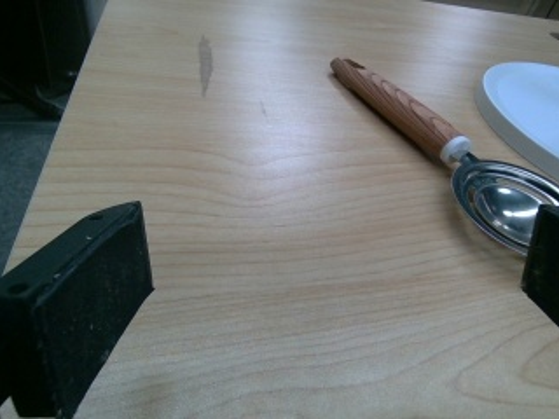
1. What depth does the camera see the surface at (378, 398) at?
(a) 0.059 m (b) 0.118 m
(b)
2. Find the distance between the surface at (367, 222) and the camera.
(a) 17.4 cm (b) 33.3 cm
(a)
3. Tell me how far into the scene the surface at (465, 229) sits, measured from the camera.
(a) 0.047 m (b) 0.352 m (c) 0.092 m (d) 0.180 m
(d)
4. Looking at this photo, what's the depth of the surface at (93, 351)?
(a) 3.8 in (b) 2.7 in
(b)
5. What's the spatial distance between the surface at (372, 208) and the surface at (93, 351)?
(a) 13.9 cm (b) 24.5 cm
(a)
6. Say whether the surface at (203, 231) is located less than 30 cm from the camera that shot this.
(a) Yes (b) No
(a)
